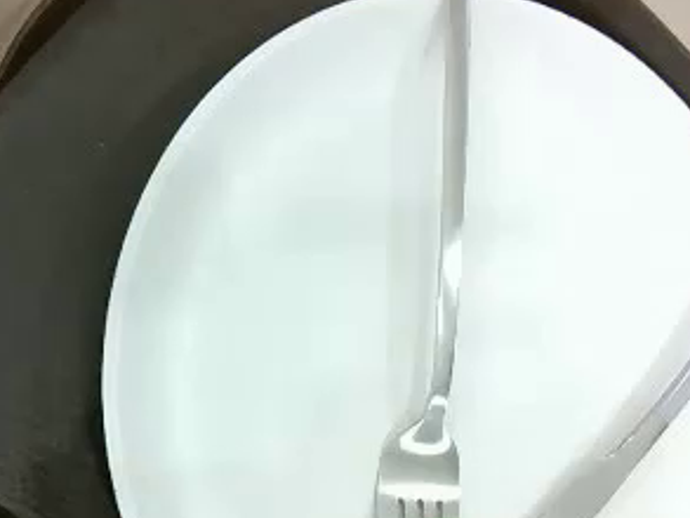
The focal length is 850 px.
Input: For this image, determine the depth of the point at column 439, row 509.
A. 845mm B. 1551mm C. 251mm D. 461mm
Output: C
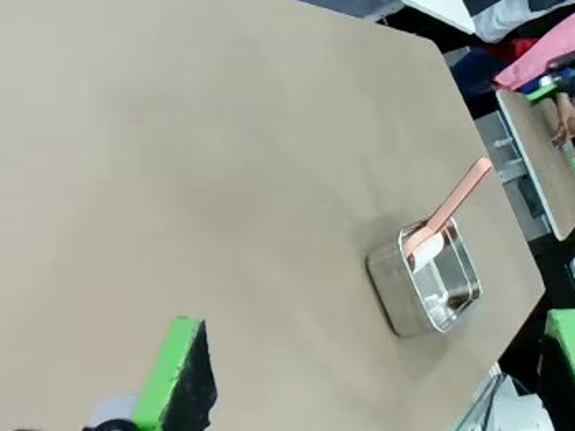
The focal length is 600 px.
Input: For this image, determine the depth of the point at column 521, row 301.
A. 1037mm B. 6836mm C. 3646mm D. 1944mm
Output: A
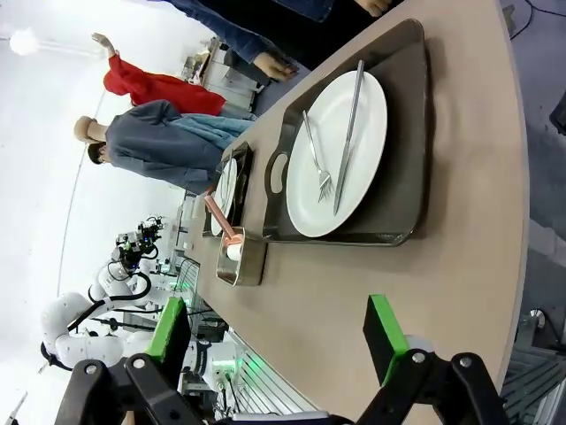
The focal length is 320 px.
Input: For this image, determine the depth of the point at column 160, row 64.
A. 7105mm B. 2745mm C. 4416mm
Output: C
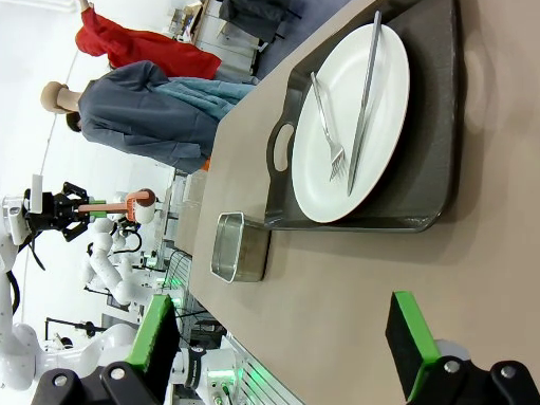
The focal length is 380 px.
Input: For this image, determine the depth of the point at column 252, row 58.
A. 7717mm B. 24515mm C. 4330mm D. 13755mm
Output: C
